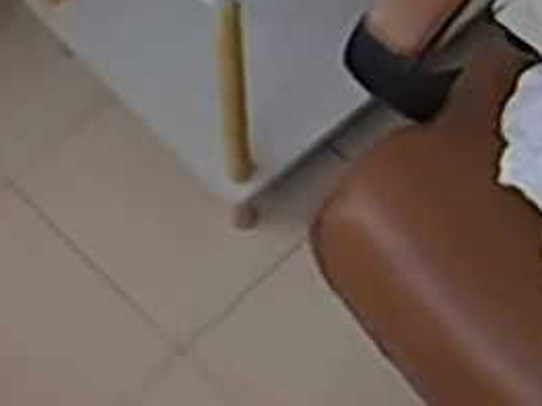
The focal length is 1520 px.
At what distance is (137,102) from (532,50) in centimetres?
55.0

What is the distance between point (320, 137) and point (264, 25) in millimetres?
130

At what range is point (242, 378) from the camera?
159.9cm

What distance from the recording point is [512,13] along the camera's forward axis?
1.237m

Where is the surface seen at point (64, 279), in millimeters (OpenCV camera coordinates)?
(-215, 79, 1631)

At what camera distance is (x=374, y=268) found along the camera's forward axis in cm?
124.7

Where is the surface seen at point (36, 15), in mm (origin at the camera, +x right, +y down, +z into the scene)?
(-255, -205, 1677)

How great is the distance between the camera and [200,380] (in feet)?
5.249

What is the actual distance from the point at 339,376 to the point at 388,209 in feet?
1.315

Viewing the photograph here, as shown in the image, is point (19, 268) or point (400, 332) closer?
point (400, 332)

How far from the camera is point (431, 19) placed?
1179mm

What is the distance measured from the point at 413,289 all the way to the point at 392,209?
0.067 meters

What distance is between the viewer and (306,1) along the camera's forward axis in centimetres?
161.6

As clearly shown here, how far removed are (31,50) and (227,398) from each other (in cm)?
43.5

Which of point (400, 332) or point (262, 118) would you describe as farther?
point (262, 118)

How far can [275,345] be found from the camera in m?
1.609

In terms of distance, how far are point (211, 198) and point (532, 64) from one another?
510 mm

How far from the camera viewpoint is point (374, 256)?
1.247m

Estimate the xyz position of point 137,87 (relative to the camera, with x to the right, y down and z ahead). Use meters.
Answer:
(-0.143, -0.124, 1.645)

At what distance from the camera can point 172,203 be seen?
65.02 inches
